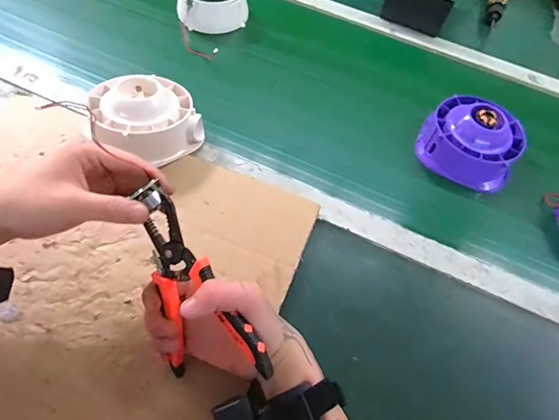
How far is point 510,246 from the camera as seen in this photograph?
0.508 meters

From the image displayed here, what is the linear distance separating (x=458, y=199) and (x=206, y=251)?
0.357 metres

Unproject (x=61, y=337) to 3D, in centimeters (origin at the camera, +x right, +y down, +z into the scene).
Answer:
(-21.3, 12.5, 37.7)

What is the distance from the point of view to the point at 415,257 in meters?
0.471

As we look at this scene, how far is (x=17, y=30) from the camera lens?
651mm

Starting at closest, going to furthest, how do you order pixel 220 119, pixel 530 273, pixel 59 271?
1. pixel 59 271
2. pixel 530 273
3. pixel 220 119

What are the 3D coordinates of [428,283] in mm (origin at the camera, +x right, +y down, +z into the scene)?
(174, 86, 451)

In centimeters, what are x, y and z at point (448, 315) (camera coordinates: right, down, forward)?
(18.8, 11.8, 43.0)

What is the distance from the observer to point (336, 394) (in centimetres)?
32.8

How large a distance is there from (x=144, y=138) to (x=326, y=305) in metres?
0.290

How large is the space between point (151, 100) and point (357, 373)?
15.61 inches

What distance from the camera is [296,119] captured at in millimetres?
618

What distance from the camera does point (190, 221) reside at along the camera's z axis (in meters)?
0.458

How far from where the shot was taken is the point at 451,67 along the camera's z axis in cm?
68.0

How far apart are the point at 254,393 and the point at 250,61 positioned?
1.746 feet

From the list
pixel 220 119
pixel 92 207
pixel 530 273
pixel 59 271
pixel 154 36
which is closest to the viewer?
pixel 92 207

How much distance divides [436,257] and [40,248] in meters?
0.460

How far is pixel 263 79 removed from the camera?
65.6 centimetres

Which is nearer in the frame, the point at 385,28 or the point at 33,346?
the point at 33,346

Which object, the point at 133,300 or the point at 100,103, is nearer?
the point at 133,300

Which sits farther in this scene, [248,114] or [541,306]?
[248,114]

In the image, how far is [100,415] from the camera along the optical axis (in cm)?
35.0

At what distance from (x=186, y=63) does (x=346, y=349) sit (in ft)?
1.718
